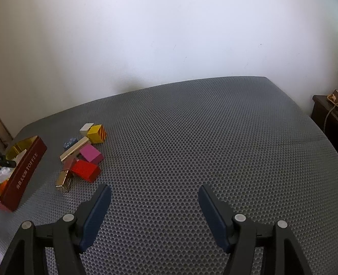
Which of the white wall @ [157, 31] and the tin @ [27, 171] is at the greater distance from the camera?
The white wall.
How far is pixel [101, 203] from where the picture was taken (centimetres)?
~8.4 centimetres.
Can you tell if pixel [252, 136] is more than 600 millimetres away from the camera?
Nope.
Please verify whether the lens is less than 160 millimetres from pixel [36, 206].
Nope.
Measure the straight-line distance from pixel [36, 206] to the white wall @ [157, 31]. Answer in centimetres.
~60.1 centimetres.
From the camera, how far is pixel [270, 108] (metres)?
~0.295 metres.
